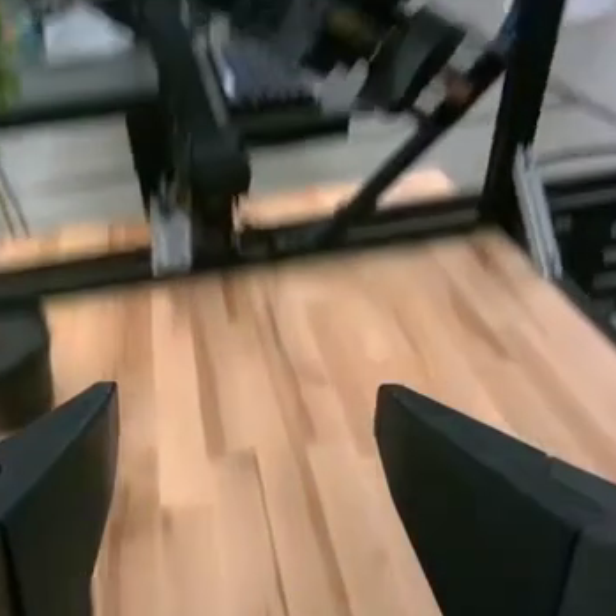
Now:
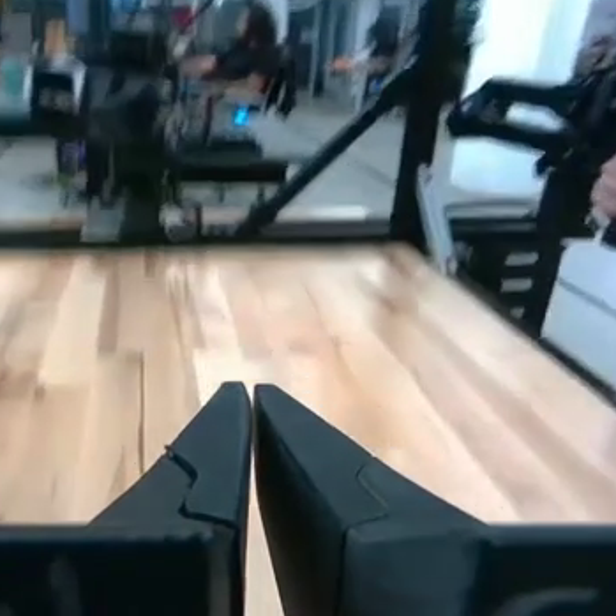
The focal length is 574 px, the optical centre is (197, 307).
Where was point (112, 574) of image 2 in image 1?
on the gripper
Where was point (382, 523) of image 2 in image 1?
on the gripper
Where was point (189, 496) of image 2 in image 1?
on the gripper
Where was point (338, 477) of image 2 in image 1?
on the gripper
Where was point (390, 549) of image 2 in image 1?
on the gripper
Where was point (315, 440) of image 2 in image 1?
on the gripper
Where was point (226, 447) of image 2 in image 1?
on the gripper
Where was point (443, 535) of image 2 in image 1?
on the gripper
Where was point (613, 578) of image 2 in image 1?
on the gripper
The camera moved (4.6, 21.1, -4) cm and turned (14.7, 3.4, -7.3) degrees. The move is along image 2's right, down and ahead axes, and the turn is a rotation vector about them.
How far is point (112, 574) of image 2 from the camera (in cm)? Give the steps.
Match in image 1: it moves with the camera, so can't triangulate
Depth by eye ≈ 3.6 cm
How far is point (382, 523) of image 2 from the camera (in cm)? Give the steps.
Match in image 1: it moves with the camera, so can't triangulate
Depth by eye ≈ 5.8 cm
